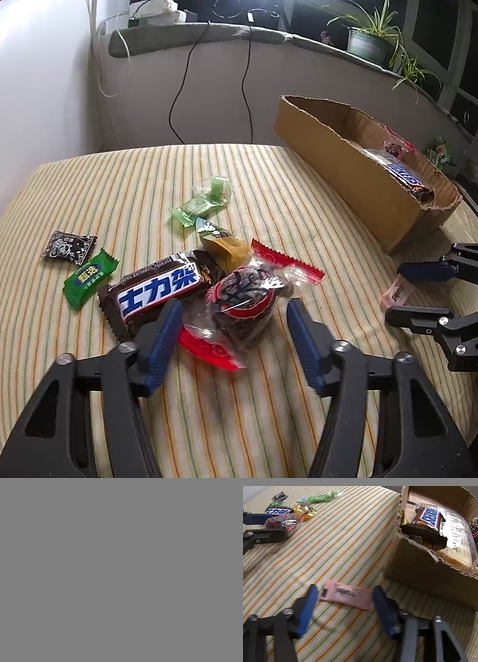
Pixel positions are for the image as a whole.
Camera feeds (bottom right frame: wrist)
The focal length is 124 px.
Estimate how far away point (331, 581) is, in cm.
12.7
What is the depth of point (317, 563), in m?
0.14
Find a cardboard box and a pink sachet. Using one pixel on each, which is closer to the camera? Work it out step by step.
Cardboard box: pixel (430, 578), depth ≈ 8.5 cm
Pink sachet: pixel (347, 594), depth ≈ 11.8 cm
Comparison: 8.5 < 11.8
Answer: cardboard box
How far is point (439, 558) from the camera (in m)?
0.06
